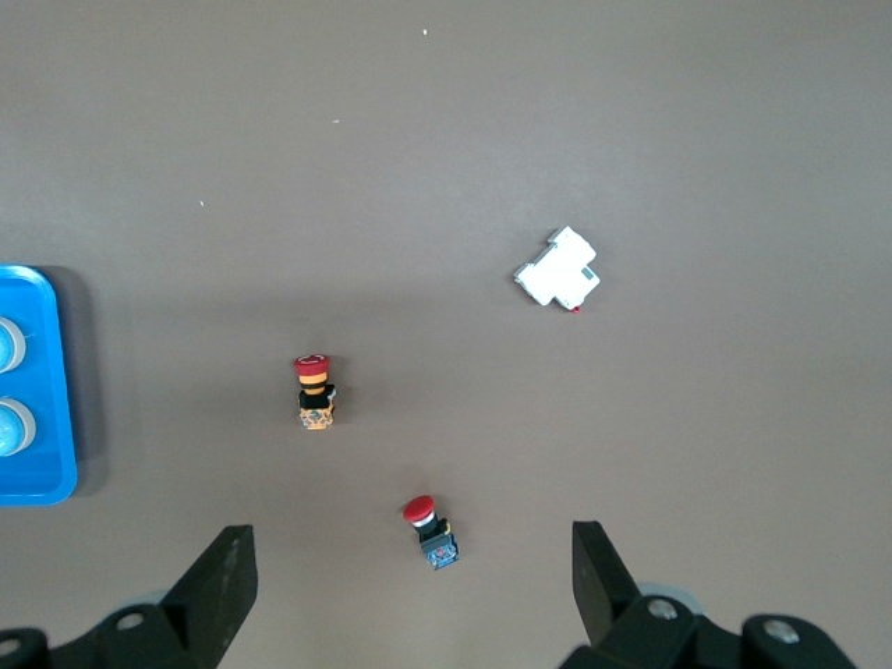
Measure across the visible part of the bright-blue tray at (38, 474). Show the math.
Physical span ~ 25.9 cm
Opposite edges: (38, 272), (38, 505)
Span in pixels = 505 - 272 = 233 px
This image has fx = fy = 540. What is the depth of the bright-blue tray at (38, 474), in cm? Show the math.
Depth = focal length * physical span / span in pixels = 540 * 25.9 / 233 = 60.0 cm
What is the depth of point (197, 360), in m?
0.60
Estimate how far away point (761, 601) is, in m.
0.67
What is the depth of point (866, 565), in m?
0.66
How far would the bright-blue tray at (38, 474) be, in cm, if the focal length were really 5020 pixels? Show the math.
Depth = focal length * physical span / span in pixels = 5020 * 25.9 / 233 = 558.0 cm
